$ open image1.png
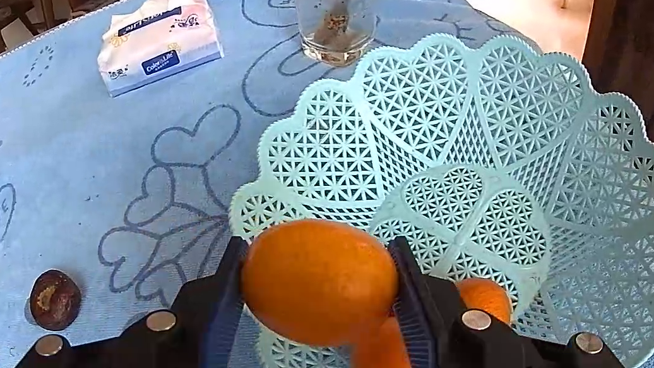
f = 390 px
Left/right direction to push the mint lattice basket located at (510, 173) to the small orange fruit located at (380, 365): left.
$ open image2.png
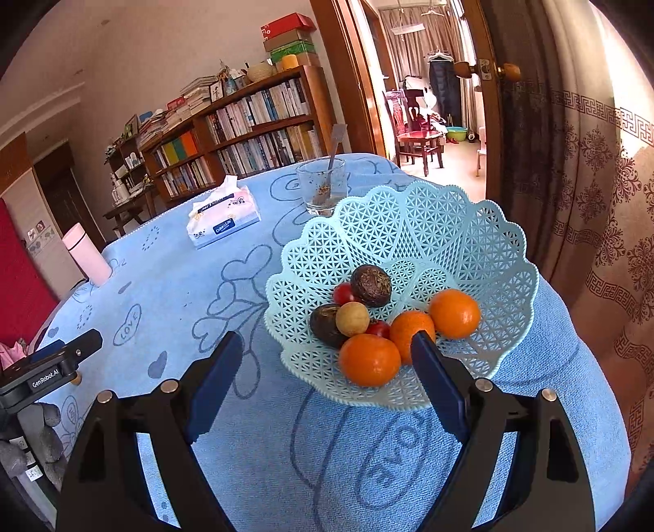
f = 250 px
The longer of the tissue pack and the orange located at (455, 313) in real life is the tissue pack.
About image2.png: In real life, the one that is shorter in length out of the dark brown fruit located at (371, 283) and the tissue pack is the dark brown fruit.
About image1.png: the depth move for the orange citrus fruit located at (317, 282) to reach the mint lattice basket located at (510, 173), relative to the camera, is farther
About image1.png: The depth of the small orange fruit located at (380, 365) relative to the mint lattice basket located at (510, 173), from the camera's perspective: closer.
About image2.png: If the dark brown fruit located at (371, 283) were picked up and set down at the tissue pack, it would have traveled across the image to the left.
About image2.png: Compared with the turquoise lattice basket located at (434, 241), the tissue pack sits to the left in the photo.
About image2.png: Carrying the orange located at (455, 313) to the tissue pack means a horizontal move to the left in the frame.
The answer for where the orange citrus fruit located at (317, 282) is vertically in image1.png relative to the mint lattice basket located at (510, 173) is down.
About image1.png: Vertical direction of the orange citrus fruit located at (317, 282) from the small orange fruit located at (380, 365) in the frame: up
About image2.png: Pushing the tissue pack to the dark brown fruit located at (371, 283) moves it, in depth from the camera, closer
